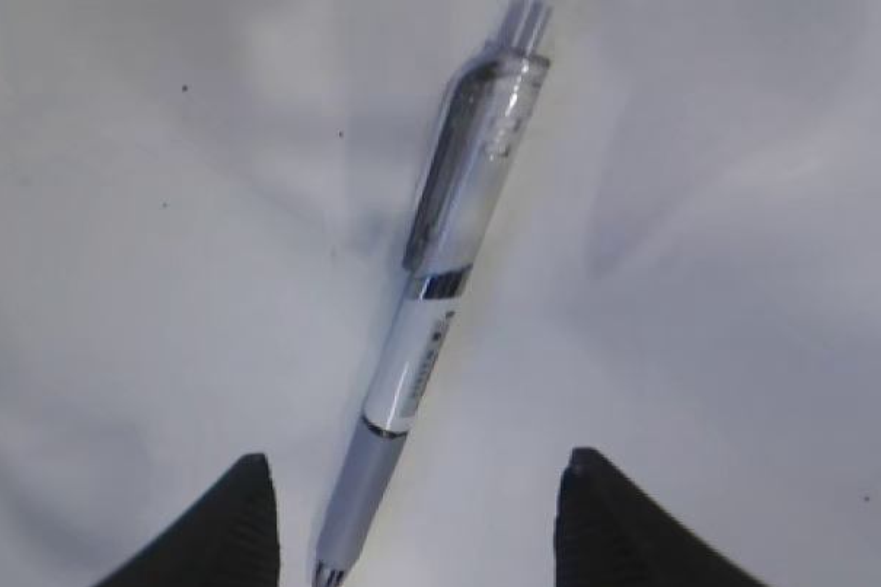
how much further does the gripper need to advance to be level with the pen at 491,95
About 0.04 m
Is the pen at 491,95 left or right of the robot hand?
Right
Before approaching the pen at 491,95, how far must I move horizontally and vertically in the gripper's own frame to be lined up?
0.02 m right, 0.06 m up
